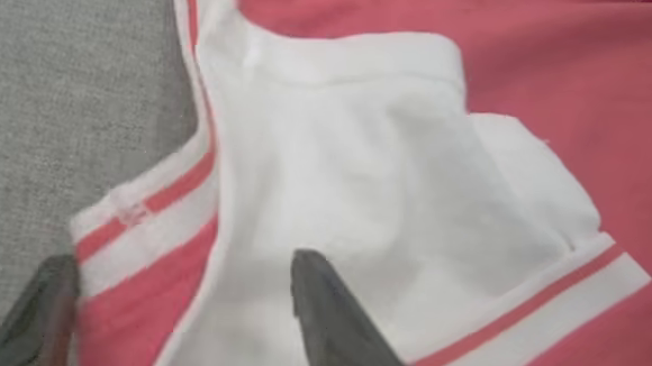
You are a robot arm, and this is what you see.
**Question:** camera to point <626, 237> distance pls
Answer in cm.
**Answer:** 20.3 cm.

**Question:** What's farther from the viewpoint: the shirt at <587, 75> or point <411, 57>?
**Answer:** The shirt at <587, 75>.

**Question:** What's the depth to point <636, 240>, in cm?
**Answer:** 20.5 cm.

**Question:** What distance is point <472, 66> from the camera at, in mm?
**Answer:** 204 mm.

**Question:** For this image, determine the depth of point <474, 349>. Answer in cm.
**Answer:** 14.7 cm.

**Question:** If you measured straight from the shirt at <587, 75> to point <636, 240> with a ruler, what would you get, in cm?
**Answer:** 6.8 cm.

